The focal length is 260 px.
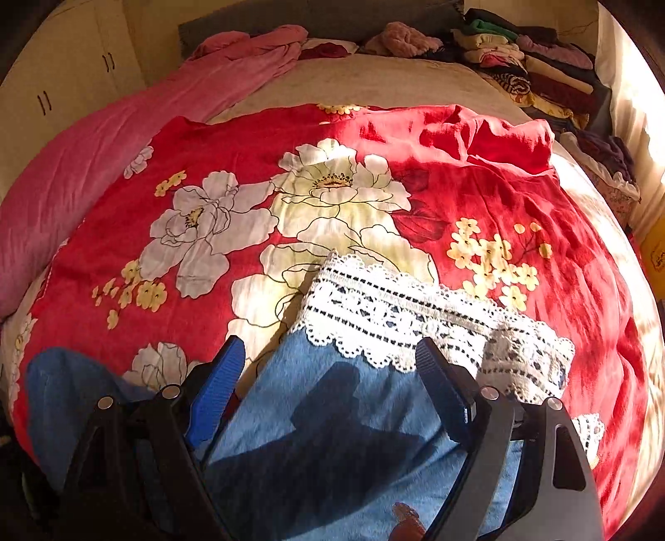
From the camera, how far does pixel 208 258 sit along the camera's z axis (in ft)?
0.676

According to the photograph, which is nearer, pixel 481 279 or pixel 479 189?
pixel 481 279

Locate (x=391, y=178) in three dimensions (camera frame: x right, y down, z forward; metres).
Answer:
(0.066, -0.103, 0.256)

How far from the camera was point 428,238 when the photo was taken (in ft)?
0.678

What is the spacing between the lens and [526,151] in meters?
0.250

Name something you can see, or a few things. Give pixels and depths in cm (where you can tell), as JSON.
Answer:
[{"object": "red floral bedspread", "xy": [374, 187], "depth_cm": 24.6}, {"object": "white lace hem", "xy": [395, 316]}, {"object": "pink blanket", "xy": [125, 137]}]

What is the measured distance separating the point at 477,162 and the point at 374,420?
313 millimetres

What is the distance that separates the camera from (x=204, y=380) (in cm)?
7.9

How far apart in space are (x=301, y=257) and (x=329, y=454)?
5.57 inches

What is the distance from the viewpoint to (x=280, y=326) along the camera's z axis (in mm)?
169

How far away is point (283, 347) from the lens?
0.481ft

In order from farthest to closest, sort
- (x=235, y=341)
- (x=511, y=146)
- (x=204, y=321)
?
(x=511, y=146)
(x=204, y=321)
(x=235, y=341)

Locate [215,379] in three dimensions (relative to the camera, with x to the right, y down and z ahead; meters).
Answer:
(-0.043, 0.040, 0.084)

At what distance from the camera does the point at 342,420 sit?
0.121m

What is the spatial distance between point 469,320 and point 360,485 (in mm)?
120

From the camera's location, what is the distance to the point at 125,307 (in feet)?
0.626

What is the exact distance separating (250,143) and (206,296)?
23.0 cm

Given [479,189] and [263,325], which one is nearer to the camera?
[263,325]
